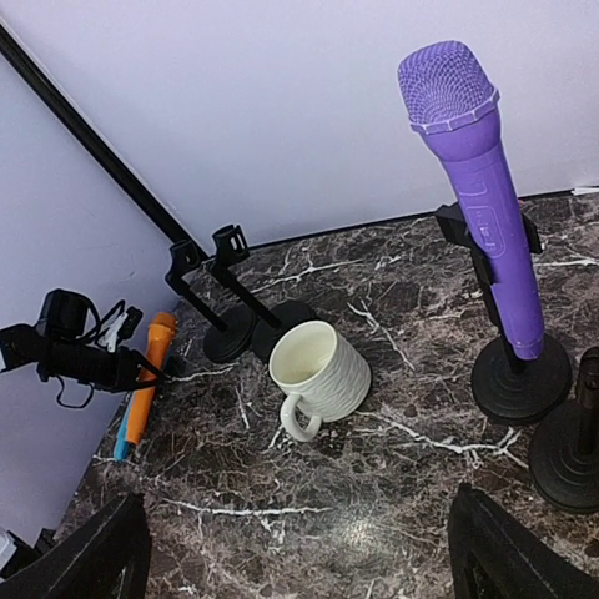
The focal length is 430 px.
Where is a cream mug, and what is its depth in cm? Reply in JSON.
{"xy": [322, 374], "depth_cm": 45.3}
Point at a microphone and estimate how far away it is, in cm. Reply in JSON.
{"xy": [449, 94], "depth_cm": 17.1}
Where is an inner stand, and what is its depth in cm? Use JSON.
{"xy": [585, 449], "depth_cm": 28.9}
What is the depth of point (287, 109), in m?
0.625
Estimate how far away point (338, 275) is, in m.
0.683
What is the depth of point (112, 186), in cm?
87.3
